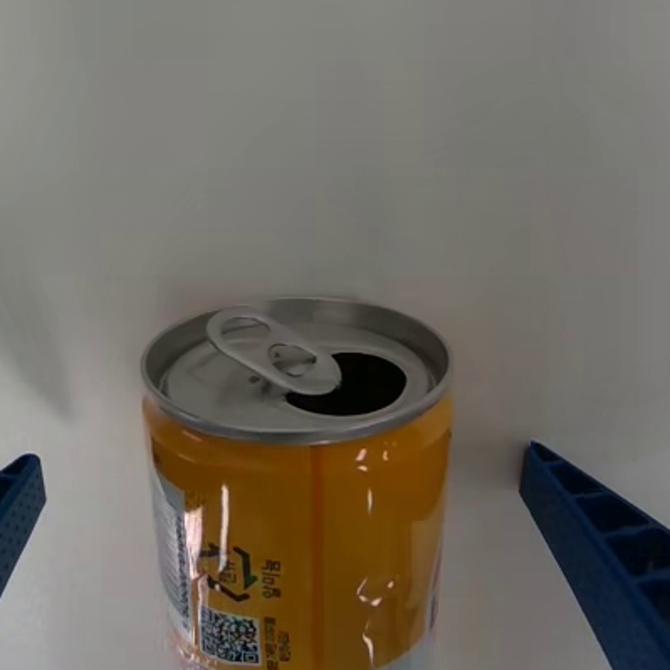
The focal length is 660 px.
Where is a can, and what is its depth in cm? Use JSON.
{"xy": [298, 489], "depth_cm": 9.0}
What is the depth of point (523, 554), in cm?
14.7
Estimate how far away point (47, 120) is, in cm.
13.4
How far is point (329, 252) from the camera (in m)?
0.132
